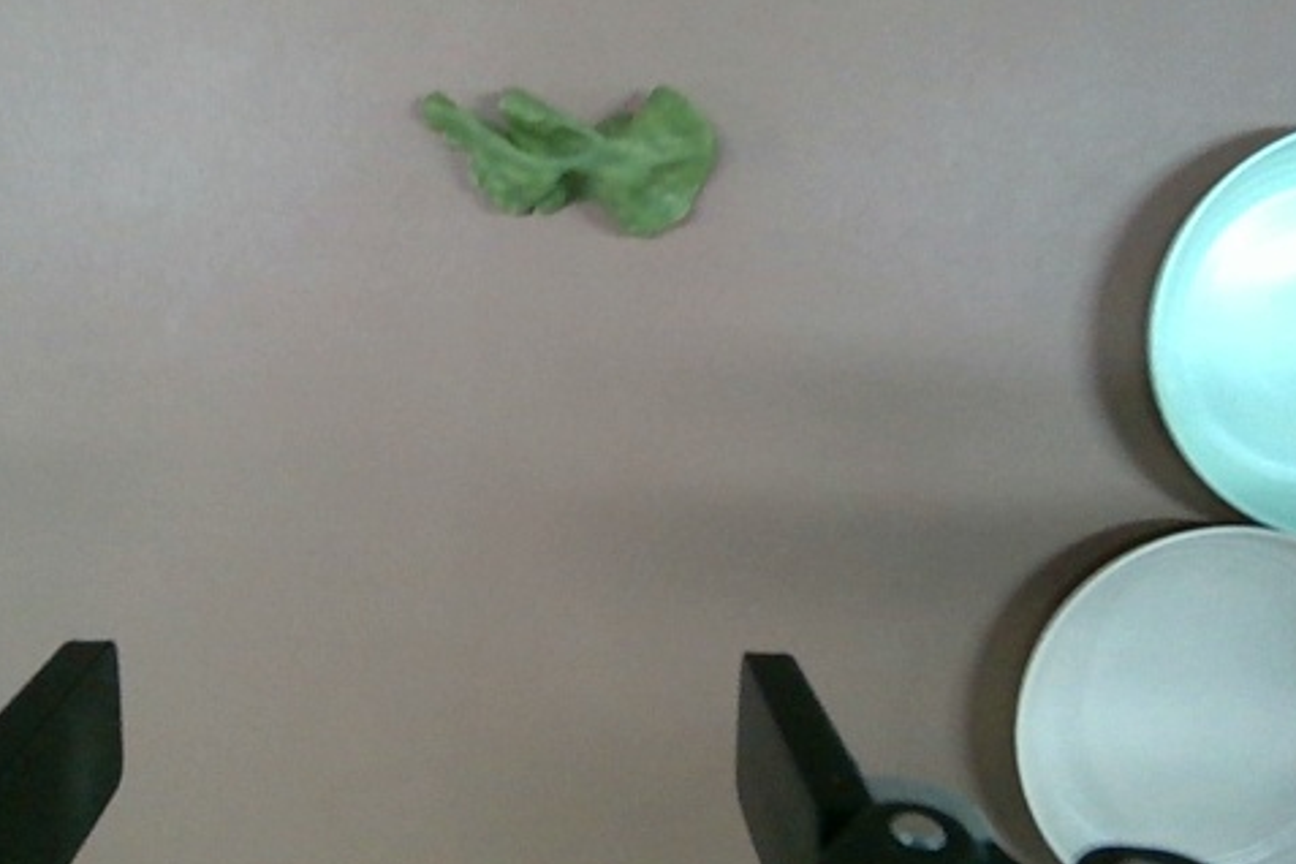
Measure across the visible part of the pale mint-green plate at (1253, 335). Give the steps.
Real size ~ 16.9 cm
Edges: (1253, 156), (1253, 517)
Apparent size = 517 - 156 = 361 px
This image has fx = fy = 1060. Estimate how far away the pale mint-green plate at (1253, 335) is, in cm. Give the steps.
Distance from the camera = focal length * real size / apparent size = 1060 * 16.9 / 361 = 49.6 cm
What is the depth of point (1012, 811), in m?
0.52
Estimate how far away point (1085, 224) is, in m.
0.51
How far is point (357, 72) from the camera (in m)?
0.50
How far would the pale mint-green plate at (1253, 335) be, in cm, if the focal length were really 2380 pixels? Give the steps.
Distance from the camera = focal length * real size / apparent size = 2380 * 16.9 / 361 = 111.4 cm
